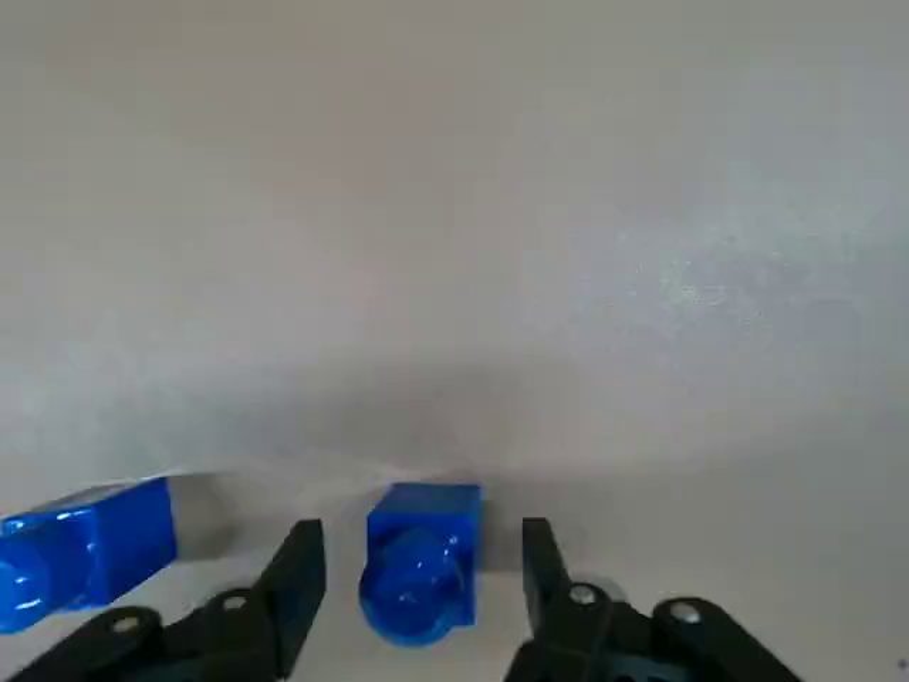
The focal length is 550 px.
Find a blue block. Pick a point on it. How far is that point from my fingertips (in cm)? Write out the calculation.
Where the fingertips would meet: pixel (426, 536), depth: about 15.6 cm
Blue block: pixel (418, 583), depth: about 14.3 cm
Forward = object depth - fingertip depth = 14.3 - 15.6 = -1.3 cm
Right of the fingertips: about -0.1 cm
Down from the fingertips: about 0.8 cm
Straight-line distance = sqrt(forward^2 + right^2 + down^2) = sqrt((-1.3)^2 + (-0.1)^2 + 0.8^2) = 1.5 cm
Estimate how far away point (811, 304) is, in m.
0.182
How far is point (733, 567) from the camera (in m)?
0.183
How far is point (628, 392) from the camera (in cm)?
18.7
